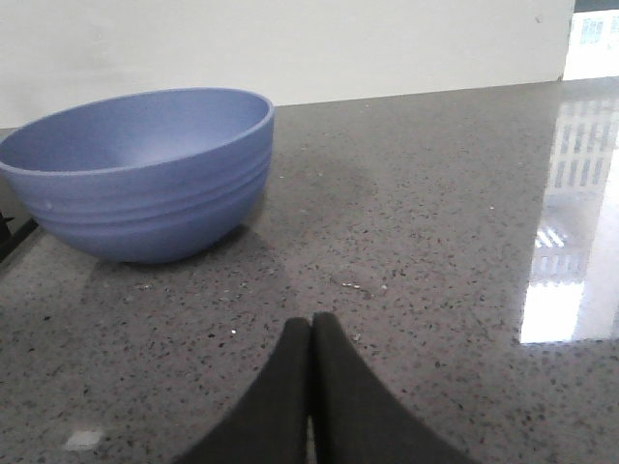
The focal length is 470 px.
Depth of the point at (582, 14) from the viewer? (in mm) about 508 millimeters
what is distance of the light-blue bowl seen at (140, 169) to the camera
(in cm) about 20.2 centimeters
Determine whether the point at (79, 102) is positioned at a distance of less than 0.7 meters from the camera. yep
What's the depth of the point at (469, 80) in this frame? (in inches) about 21.0 inches
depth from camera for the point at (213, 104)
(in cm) about 32.0 centimeters
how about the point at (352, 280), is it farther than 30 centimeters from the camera nope
